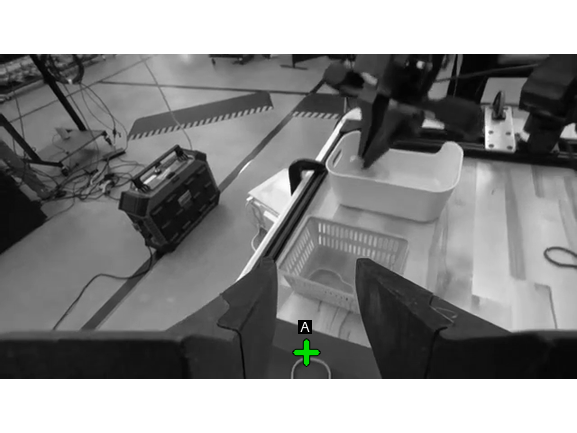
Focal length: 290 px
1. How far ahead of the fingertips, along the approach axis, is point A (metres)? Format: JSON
{"result_m": 0.168}
